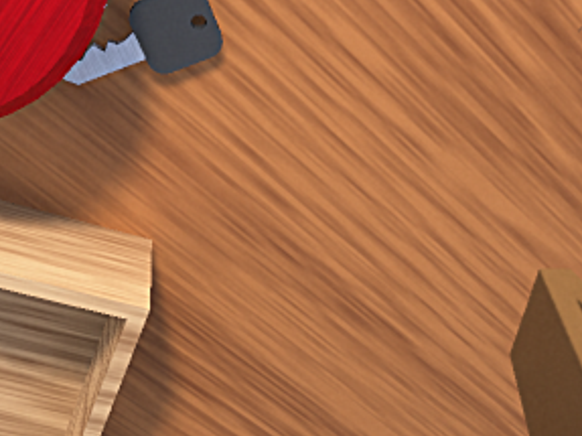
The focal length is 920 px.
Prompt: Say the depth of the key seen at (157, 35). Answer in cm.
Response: 22.6 cm

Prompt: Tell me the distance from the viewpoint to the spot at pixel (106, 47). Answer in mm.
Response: 227 mm

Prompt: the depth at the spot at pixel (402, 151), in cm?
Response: 25.6 cm

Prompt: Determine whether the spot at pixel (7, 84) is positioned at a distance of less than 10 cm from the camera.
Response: no

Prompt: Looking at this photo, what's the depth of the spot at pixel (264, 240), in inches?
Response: 10.5 in

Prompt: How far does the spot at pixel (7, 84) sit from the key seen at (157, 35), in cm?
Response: 4.5 cm

